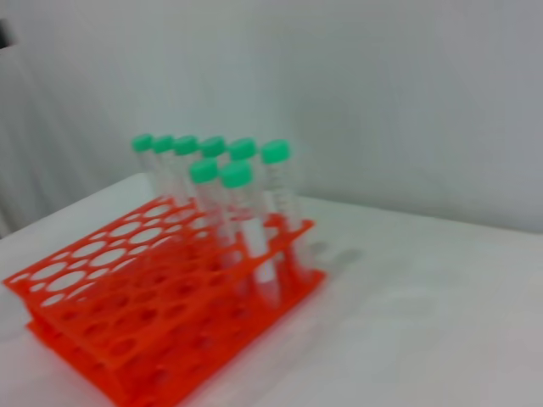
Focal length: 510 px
> What's the depth to the rack seen at (127, 322)?
Options: 33.6 centimeters | 21.4 centimeters
33.6 centimeters
> Tell me how far into the scene the spot at (209, 291) sits, measured from the camera.
Options: 48.6 centimeters | 33.6 centimeters
33.6 centimeters
> Give me the depth of the spot at (383, 379).
Options: 46.4 centimeters | 31.0 centimeters
31.0 centimeters
> Which of these two is further from the camera: the spot at (391, 331), the spot at (265, 27)?
Options: the spot at (391, 331) | the spot at (265, 27)
the spot at (265, 27)
> Is the spot at (364, 44) less than 79 centimeters out from the lens?
Options: No | Yes
Yes
> Quick one: the spot at (390, 241) or the spot at (520, 45), which is farther out from the camera?
Options: the spot at (390, 241) | the spot at (520, 45)
the spot at (390, 241)
